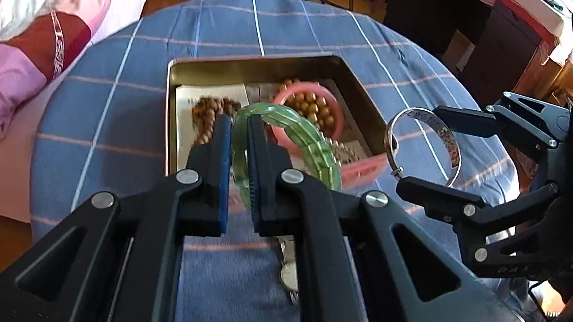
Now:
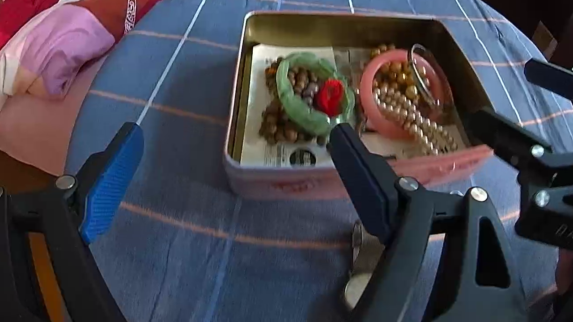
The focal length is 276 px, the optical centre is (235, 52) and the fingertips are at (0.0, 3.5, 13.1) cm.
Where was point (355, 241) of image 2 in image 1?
[281, 239]
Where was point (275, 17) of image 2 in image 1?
[194, 63]
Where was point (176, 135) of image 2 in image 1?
[118, 170]
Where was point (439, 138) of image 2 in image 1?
[342, 153]
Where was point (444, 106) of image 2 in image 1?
[344, 126]
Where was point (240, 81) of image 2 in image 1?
[169, 120]
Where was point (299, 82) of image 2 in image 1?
[218, 117]
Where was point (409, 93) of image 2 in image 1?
[310, 118]
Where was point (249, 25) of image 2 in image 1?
[172, 71]
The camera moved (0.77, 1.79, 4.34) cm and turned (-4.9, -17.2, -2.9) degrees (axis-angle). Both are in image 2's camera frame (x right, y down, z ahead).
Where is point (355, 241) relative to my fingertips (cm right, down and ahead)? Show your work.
Same point in image 1: (281, 239)
Lens distortion: too large to triangulate
Estimated depth: about 12.8 cm
Right of the camera: about 7.4 cm
Down from the camera: about 11.6 cm
From the fingertips = (right, down, depth) - fingertips = (7.4, 11.6, 12.8) - (0.0, 3.5, 13.1) = (7.4, 8.1, -0.3) cm
Is that point where the fingertips would close? no
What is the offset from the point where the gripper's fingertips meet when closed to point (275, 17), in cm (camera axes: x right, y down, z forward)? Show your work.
Same point in image 1: (194, 63)
Lens distortion: small
Corrected for the turn = (194, 63) rotated by (4.9, 17.2, 2.9) degrees = (278, 39)
Shift in y = 39 - 17 = 22 px
Pixels from centre = 39 - 52 = -13 px
Depth = (focal length * move down - pixels from centre * move ahead) / shift = (276 * 1.79 - (-13) * 4.34) / 22 = (494.04 - (-56.42)) / 22 = 550.46 / 22 = 25.0 cm
Right of the camera = (x - centre x) * depth / focal length = (275 - 235) * 25.0 / 276 = 3.6 cm
Down from the camera = (y - centre y) * depth / focal length = (17 - 52) * 25.0 / 276 = -3.2 cm
From the fingertips = (right, down, depth) - fingertips = (3.6, -3.2, 25.0) - (0.0, 3.5, 13.1) = (3.6, -6.7, 11.9) cm
Is that point where the fingertips would close? no
